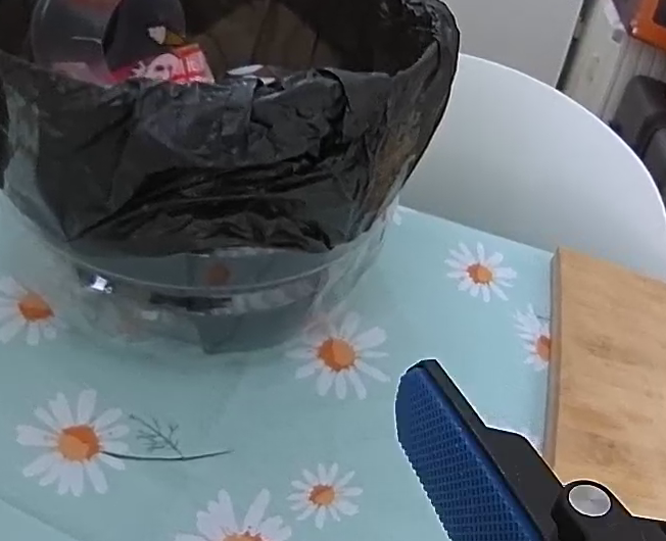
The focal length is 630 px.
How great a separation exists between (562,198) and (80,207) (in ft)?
1.356

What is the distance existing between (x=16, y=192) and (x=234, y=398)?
0.163 m

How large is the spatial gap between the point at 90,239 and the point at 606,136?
0.440 meters

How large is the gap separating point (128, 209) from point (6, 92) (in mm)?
71

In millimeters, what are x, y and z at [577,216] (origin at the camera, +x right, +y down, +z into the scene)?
(211, -39, 507)

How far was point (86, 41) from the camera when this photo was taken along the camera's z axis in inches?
11.77

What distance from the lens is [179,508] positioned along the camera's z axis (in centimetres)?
29.2

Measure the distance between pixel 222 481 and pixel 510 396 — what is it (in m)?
0.183

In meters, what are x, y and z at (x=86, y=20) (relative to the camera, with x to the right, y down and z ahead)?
(-0.127, -0.133, 0.296)

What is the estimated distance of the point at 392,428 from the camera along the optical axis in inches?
13.75

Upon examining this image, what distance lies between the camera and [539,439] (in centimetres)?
36.2

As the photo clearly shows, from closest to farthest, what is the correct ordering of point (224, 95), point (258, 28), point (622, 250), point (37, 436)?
1. point (224, 95)
2. point (37, 436)
3. point (258, 28)
4. point (622, 250)

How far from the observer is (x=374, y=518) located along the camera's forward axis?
311mm

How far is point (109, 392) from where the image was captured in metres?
0.325

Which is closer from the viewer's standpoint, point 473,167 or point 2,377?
point 2,377

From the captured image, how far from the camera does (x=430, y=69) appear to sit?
261 millimetres

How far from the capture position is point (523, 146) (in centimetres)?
52.2

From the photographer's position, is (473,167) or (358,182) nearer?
(358,182)

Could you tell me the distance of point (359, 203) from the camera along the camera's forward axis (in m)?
0.249

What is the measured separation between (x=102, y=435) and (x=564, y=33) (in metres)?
1.247

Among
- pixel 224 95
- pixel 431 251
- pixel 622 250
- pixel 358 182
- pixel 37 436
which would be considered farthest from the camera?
pixel 622 250

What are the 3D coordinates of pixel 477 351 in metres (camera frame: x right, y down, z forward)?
(0.095, 0.053, 0.399)
